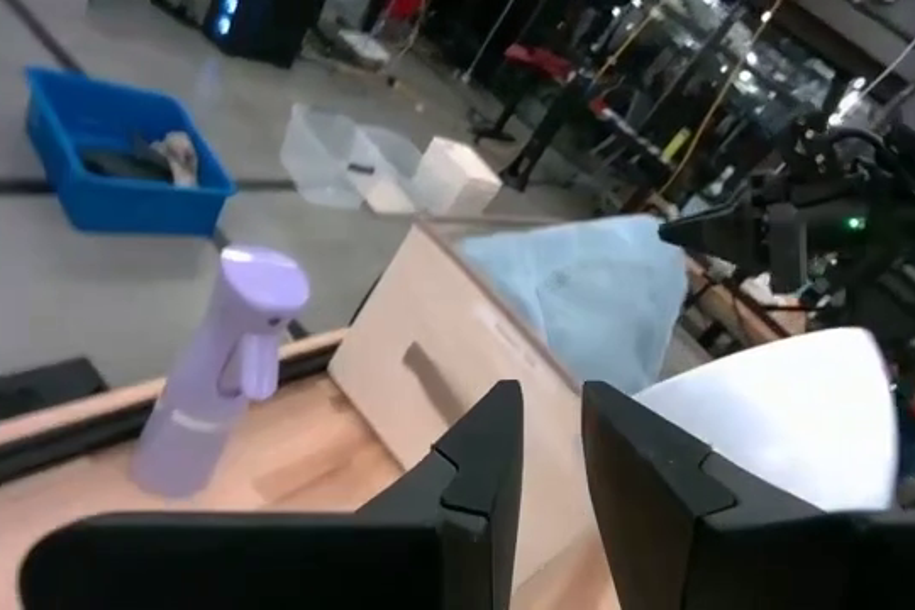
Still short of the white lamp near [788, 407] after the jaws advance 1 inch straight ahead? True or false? true
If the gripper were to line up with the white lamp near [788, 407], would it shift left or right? right
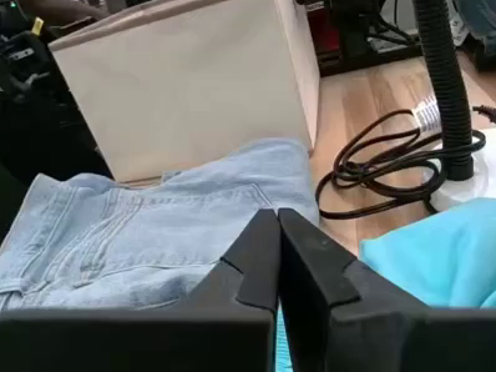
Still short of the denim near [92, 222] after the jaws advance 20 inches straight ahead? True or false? false
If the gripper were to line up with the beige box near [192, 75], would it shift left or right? left
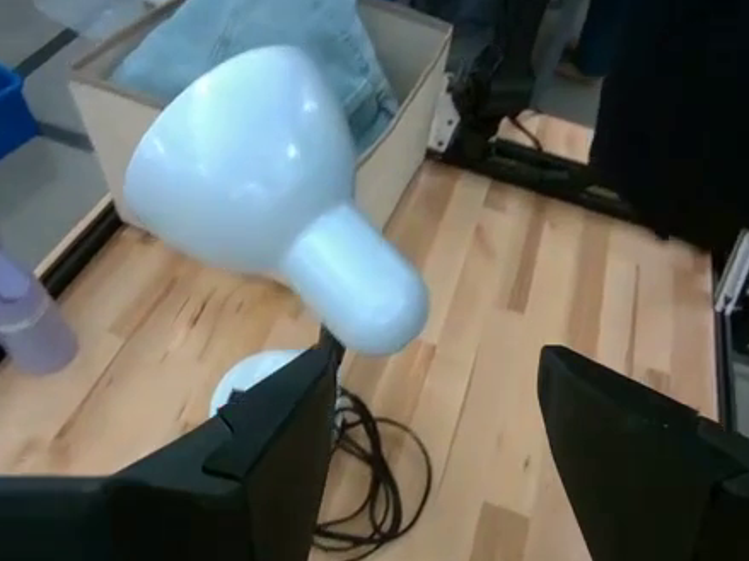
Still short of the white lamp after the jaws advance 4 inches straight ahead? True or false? true
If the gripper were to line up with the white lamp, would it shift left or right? left
